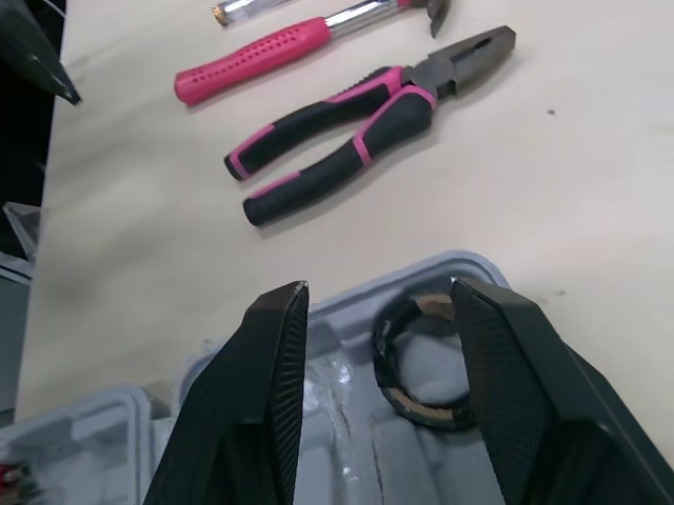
### From the camera's point of view, which is nearer: the surface at <96, 413> or the surface at <347, 122>?
the surface at <96, 413>

### Are the camera and the surface at <205, 369> separated by more than 12 cm?
no

### distance camera the surface at <657, 397>
about 12.4 cm

### Need to know if the surface at <418, 290> is further from the camera than the surface at <88, 79>.
no

### Find the depth of the surface at <393, 233>.
about 18.1 cm

